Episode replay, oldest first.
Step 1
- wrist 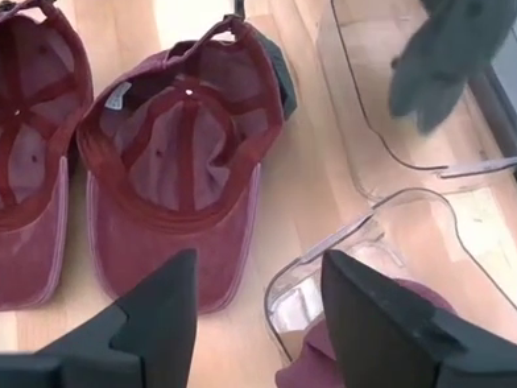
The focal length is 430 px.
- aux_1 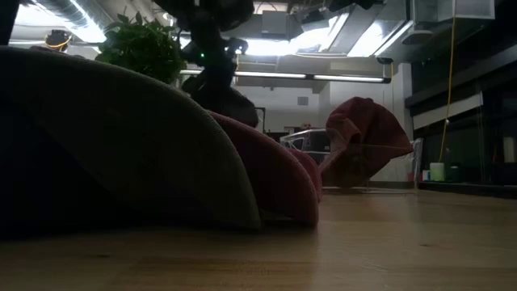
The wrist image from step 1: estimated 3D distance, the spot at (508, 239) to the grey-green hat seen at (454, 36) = 23 centimeters.
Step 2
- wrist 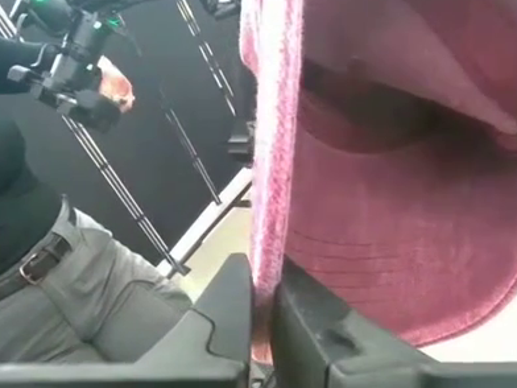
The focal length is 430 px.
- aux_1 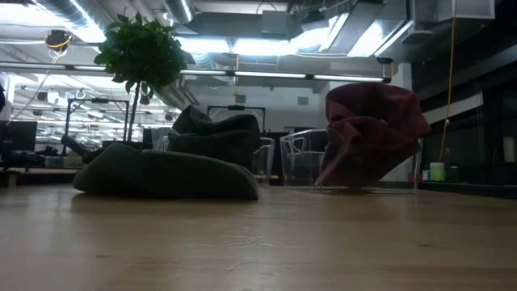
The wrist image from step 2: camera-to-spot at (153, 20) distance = 253 centimeters.
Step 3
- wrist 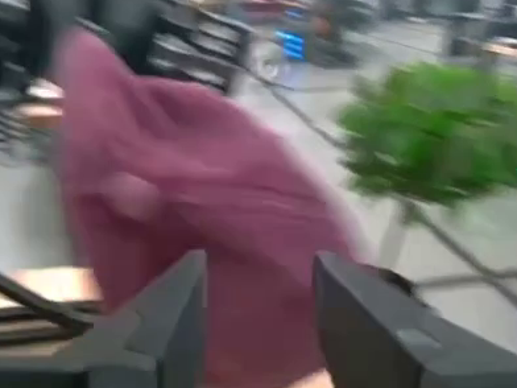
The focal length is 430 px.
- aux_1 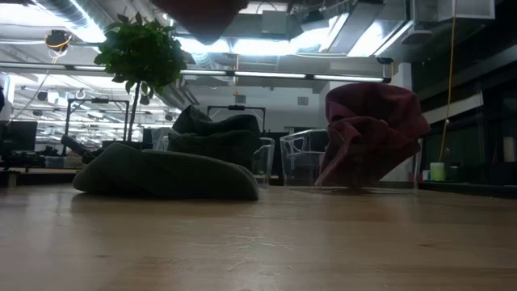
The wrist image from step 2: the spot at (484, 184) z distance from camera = 18 centimeters.
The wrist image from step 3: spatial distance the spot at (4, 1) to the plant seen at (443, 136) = 38 centimeters.
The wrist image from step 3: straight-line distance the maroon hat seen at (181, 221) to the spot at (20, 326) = 64 centimeters.
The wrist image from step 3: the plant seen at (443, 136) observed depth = 43 centimeters.
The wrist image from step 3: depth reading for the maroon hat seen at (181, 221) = 16 centimeters.
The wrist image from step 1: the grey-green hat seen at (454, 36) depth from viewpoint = 32 centimeters.
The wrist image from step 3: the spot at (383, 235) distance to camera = 253 centimeters.
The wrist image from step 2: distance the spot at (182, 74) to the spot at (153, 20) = 36 centimeters.
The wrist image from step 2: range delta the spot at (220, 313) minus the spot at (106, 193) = -232 centimeters.
